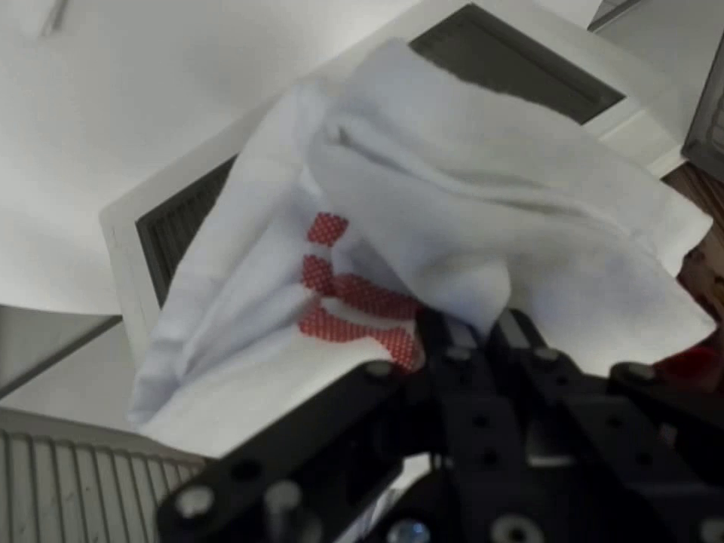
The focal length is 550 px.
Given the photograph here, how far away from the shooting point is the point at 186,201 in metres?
0.536

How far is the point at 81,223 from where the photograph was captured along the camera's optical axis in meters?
0.581

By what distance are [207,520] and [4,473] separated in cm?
26.5

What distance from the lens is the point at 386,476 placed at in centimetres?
12.1

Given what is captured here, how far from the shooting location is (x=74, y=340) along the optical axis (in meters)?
1.050

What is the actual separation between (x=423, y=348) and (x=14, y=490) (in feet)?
0.816

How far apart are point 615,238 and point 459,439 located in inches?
3.36

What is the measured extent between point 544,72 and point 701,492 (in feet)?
1.394

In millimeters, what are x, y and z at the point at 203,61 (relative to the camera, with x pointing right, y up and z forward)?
(-144, 191, 506)

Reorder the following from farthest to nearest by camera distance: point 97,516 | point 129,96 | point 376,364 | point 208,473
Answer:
point 129,96 → point 97,516 → point 376,364 → point 208,473

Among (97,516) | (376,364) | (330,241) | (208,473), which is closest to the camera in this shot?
(208,473)

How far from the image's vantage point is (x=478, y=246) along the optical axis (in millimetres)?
151

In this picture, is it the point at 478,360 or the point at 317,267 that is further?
the point at 317,267

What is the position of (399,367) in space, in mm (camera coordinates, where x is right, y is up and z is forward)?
(8, -21, 122)

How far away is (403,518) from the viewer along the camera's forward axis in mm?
85

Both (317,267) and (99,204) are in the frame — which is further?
(99,204)

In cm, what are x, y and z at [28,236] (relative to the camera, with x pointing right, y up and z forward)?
(-34.0, 3.6, 56.7)

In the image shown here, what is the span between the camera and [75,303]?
2.145 feet

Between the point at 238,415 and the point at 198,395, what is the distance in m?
0.014

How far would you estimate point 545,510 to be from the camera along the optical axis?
74mm

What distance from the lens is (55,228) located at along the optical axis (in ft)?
1.882

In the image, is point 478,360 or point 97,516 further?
point 97,516

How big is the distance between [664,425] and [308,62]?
51.5cm
